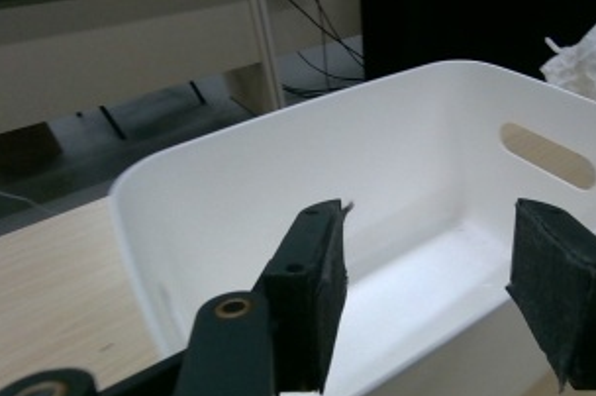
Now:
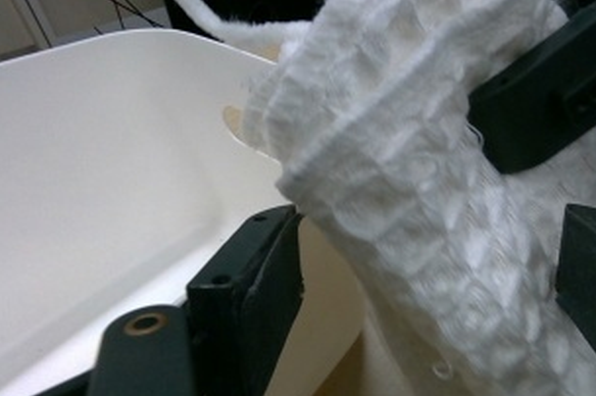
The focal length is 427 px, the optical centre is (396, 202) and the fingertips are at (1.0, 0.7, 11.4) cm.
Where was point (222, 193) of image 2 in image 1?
[470, 191]
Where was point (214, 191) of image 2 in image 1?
[465, 189]
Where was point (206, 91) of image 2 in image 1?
[494, 110]
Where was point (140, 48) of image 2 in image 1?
[452, 74]
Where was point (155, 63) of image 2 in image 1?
[462, 86]
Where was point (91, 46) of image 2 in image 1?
[419, 72]
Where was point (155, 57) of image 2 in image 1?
[463, 82]
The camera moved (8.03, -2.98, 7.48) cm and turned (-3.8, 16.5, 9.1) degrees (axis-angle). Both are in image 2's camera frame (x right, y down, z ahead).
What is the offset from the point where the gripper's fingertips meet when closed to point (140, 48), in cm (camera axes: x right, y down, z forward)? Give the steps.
Same point in image 1: (452, 74)
Lens distortion: small
With the camera's turn undone = (452, 74) rotated by (3.8, -16.5, -9.1) degrees = (304, 43)
Parallax in x = 304 − 140 = 164 px
Pixels from centre = 304 − 396 = -92 px
Depth = (focal length × move right − pixels from centre × move ahead) / parallax = (427 × 8.03 − (-92) × 7.48) / 164 = (3428.81 − (-688.16)) / 164 = 4116.97 / 164 = 25.1 cm
Right of the camera ≈ -15.2 cm
Down from the camera ≈ -9.2 cm
Offset = (right, down, depth) − fingertips = (-15.2, -9.2, 25.1) − (1.0, 0.7, 11.4) = (-16.2, -9.9, 13.7) cm
Between the fingers? no
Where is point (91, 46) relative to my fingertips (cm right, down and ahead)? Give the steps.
Same point in image 1: (419, 72)
Lens distortion: small
With the camera's turn undone = (419, 72) rotated by (3.8, -16.5, -9.1) degrees = (269, 43)
Parallax in x = 269 − 91 = 178 px
Pixels from centre = 269 − 396 = -127 px
Depth = (focal length × move right − pixels from centre × move ahead) / parallax = (427 × 8.03 − (-127) × 7.48) / 178 = (3428.81 − (-949.96)) / 178 = 4378.77 / 178 = 24.6 cm
Right of the camera ≈ -17.8 cm
Down from the camera ≈ -9.1 cm
Offset = (right, down, depth) − fingertips = (-17.8, -9.1, 24.6) − (1.0, 0.7, 11.4) = (-18.8, -9.8, 13.2) cm
Between the fingers? no
